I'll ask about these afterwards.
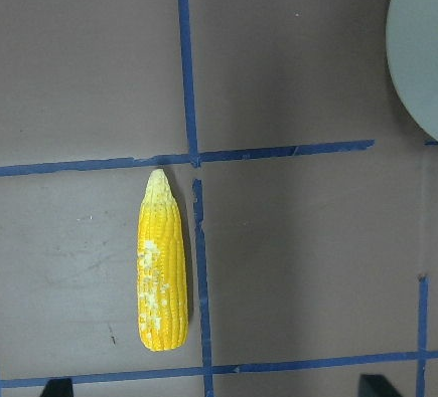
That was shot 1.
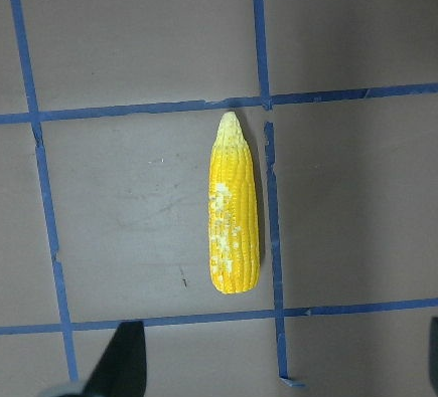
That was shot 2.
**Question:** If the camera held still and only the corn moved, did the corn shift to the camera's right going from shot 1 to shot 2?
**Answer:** yes

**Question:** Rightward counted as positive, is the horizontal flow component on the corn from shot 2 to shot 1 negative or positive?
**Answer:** negative

